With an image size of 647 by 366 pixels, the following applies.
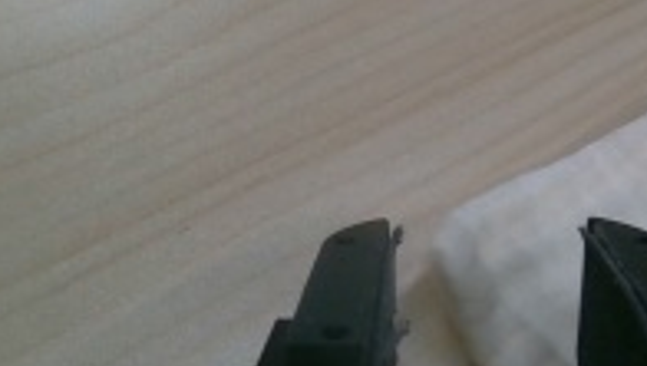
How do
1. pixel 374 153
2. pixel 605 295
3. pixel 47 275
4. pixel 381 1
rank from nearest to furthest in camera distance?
1. pixel 605 295
2. pixel 47 275
3. pixel 374 153
4. pixel 381 1

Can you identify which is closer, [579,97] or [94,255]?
[94,255]

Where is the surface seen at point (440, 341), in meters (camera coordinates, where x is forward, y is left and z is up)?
(0.112, -0.019, -0.025)

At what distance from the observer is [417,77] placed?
143 millimetres

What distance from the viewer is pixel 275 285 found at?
0.375 feet

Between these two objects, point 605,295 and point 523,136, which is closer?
point 605,295

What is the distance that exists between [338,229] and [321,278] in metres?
0.038

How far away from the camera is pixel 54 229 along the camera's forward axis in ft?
0.380

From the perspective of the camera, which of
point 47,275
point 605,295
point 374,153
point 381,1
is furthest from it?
point 381,1

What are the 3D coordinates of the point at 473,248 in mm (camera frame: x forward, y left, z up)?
(122, -26, -11)

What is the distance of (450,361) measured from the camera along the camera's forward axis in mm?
110

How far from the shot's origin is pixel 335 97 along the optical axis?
0.451 feet

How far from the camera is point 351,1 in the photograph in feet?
0.501

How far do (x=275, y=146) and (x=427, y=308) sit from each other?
1.55 inches

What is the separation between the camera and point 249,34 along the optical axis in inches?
5.65

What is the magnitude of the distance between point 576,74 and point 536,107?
0.015 metres

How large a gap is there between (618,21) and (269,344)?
4.79 inches

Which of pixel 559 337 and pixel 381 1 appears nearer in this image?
pixel 559 337

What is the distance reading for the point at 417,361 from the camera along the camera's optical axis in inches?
4.32

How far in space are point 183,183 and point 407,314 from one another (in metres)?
0.043

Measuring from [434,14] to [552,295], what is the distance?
67 millimetres

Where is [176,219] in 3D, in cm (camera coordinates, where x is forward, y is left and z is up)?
(11.9, 2.3, -0.6)

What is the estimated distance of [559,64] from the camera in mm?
151
